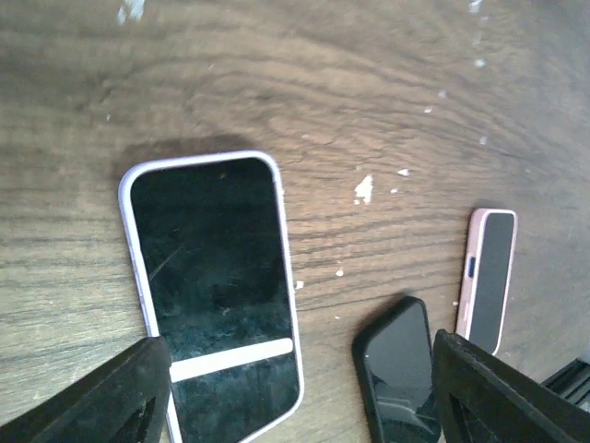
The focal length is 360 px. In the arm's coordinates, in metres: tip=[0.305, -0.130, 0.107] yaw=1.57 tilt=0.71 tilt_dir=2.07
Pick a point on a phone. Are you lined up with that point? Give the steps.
Phone: at (204, 216)
Spot straight below the gripper: (187, 285)
Error right in the picture ~ 0.009 m
Error up in the picture ~ 0.031 m
Picture right, in the arm's axes = (cos(yaw), sin(yaw)) = (cos(1.57), sin(1.57)) = (0.001, 1.000)
Picture up, in the arm's axes = (-sin(yaw), cos(yaw)) = (-1.000, 0.001)
Move = error right * picture right + error up * picture up = 0.009 * (0.001, 1.000) + 0.031 * (-1.000, 0.001) = (-0.031, 0.009) m
Target = tip + move = (0.305, -0.130) + (-0.031, 0.009) = (0.274, -0.121) m
Length of the move = sqrt((-0.031)**2 + 0.009**2) = 0.032 m
Lined up (within 0.02 m)? 0.032 >= 0.02, so no
